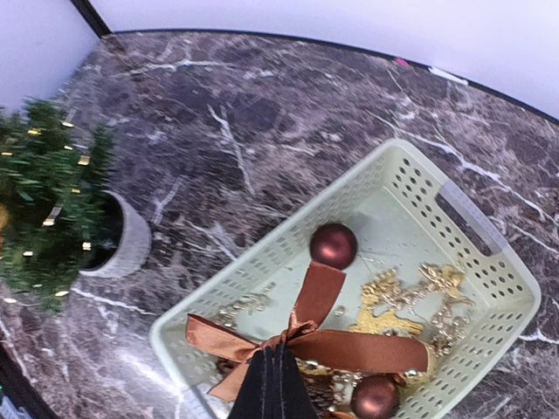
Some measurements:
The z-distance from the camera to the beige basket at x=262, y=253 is 255 mm.
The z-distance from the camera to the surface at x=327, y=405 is 234 mm.
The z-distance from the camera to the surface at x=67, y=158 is 184 mm.
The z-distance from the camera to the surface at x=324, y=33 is 440 mm.
